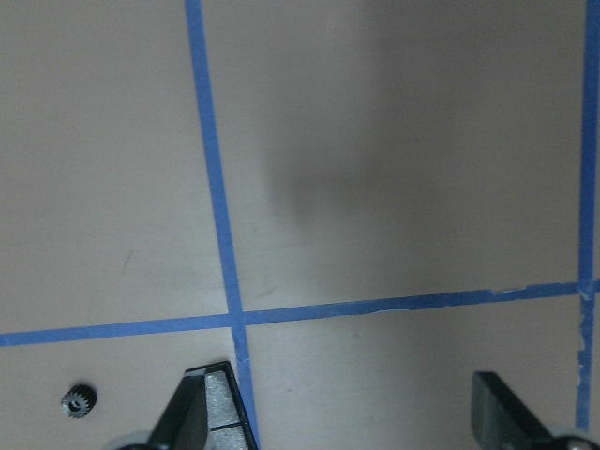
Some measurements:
Prompt: In this picture, the small black toothed bearing gear is left of the gripper or right?
Response: left

Prompt: How far does the hand have to reach forward to get level with the small black toothed bearing gear?
Response: approximately 14.8 cm

Prompt: How far do you have to raise or lower the gripper, in its own frame, to point straight at the small black toothed bearing gear?
Response: down 9.0 cm

